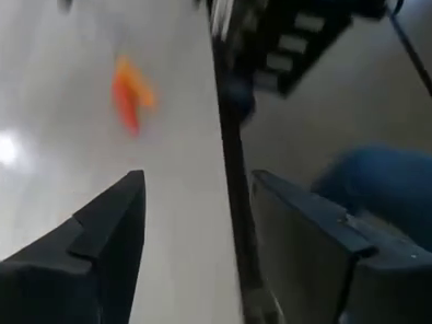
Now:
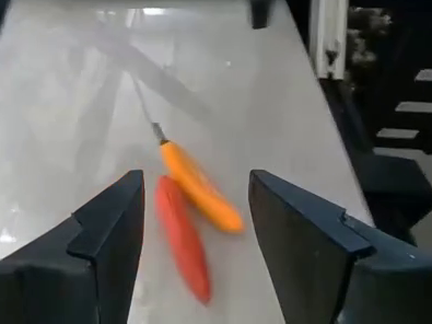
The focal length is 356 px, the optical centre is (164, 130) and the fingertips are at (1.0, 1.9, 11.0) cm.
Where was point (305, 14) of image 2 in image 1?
out of view
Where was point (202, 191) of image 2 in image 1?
[138, 85]
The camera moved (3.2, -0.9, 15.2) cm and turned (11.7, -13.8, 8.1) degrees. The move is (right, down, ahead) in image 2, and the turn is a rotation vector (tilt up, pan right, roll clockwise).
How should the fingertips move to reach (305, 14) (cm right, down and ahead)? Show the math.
In image 1: out of view, so can't triangulate
Estimated depth ≈ 28.9 cm
Right of the camera = (x - centre x) · depth / focal length = (305 - 164) · 28.9 / 356 = 11.4 cm
Down from the camera = (y - centre y) · depth / focal length = (14 - 130) · 28.9 / 356 = -9.4 cm
Offset = (right, down, depth) - fingertips = (11.4, -9.4, 28.9) - (1.0, 1.9, 11.0) = (10.4, -11.3, 17.9) cm
If I closed now, would that point be between the fingertips? no
